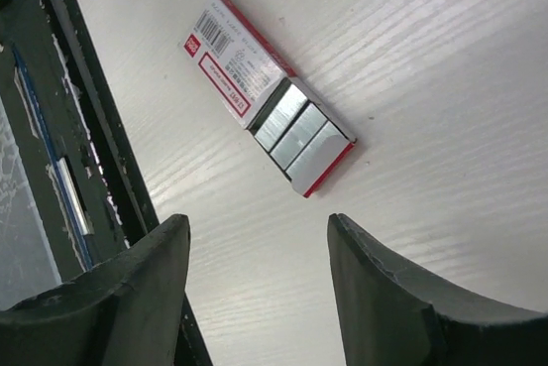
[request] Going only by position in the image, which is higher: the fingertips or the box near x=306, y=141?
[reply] the box near x=306, y=141
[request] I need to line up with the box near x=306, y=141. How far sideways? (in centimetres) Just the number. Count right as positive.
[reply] 2.3
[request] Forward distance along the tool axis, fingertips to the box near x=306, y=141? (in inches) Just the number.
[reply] 2.5
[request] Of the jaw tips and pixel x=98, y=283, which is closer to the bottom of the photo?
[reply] pixel x=98, y=283
